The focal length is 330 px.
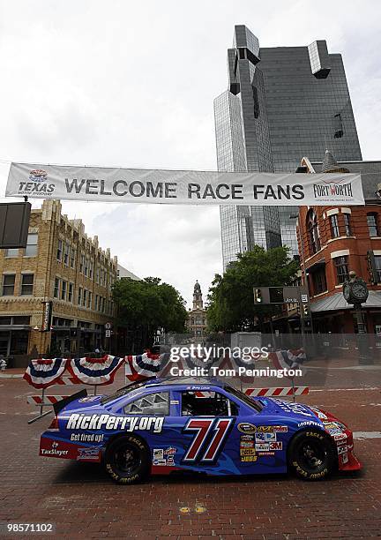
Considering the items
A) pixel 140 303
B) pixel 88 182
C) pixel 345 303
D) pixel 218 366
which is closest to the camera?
pixel 88 182

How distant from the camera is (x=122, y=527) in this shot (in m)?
3.89

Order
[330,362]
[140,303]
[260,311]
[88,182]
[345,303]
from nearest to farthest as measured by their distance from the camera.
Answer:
1. [88,182]
2. [330,362]
3. [345,303]
4. [260,311]
5. [140,303]

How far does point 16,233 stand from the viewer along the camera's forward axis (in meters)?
7.27

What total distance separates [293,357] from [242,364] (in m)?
2.08

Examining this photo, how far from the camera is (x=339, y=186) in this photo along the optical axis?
8852 millimetres

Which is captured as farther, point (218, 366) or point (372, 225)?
point (372, 225)

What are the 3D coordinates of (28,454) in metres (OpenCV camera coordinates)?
(-3.18, 3.64, 6.49)

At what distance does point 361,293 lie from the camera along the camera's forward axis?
22172 millimetres

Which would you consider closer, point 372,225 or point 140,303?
point 372,225

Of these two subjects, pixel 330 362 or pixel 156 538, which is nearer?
pixel 156 538

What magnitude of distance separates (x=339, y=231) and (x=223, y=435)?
95.6 ft

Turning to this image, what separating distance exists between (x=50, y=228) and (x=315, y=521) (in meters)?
28.5

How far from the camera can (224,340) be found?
19.5 m

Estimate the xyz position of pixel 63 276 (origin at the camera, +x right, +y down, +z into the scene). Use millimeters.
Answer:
(-11671, 606, 30219)

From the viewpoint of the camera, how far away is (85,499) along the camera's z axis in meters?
4.59

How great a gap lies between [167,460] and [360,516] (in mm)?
2674

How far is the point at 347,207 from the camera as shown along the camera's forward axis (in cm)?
3022

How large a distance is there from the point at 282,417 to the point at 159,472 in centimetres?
212

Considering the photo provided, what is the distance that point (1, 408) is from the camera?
11.1 m

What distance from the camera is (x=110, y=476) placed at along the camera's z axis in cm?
518

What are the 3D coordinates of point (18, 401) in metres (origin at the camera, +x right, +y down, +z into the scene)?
(-6.55, 5.00, 12.60)

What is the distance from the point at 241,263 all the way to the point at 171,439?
3253 centimetres
